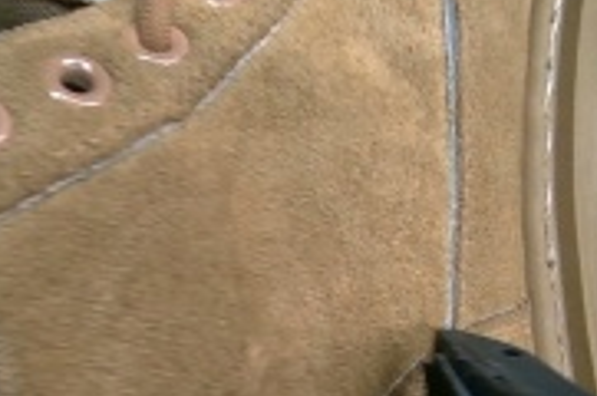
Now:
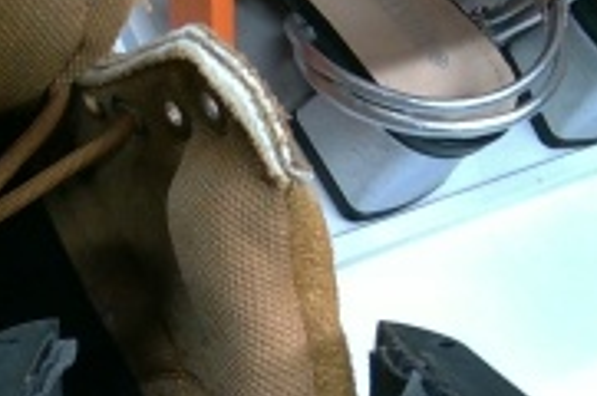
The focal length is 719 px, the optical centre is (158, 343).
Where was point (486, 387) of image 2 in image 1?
on the gripper
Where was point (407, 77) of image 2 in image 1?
out of view
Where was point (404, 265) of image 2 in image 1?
out of view
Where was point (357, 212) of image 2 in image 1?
out of view
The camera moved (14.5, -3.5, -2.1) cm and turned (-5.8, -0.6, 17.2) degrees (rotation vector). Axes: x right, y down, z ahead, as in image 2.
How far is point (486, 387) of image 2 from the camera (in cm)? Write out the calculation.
Match in image 1: it moves with the camera, so can't triangulate
Depth by eye ≈ 8.4 cm
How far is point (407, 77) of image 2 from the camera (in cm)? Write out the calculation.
Match in image 1: out of view, so can't triangulate
Depth by eye ≈ 22.2 cm
